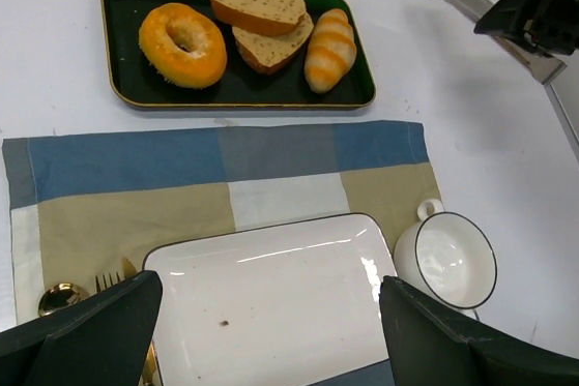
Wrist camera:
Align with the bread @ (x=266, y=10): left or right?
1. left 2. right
1
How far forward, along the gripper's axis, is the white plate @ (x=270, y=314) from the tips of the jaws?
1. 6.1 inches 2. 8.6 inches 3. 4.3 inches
3
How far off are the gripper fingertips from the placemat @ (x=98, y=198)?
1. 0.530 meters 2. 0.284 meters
2
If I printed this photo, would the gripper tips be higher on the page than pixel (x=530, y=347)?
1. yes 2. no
1
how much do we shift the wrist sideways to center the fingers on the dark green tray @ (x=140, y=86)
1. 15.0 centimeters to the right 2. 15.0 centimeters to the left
2
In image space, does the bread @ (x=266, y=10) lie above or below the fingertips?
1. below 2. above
2
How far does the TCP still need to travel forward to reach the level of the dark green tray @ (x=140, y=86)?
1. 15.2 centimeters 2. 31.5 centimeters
2
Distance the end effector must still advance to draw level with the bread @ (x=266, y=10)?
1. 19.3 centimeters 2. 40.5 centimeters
2
